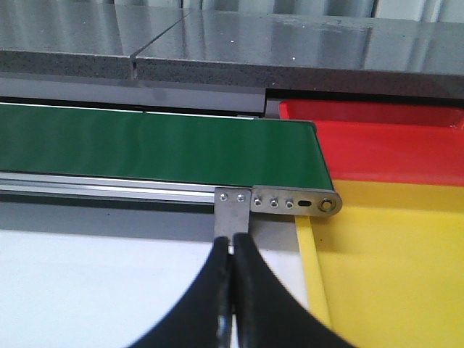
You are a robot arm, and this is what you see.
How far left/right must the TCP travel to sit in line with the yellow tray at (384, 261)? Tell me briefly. That's 5.6 in to the right.
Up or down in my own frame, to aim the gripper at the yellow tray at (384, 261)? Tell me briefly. You'd move down.
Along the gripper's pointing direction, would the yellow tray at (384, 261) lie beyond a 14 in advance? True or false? False
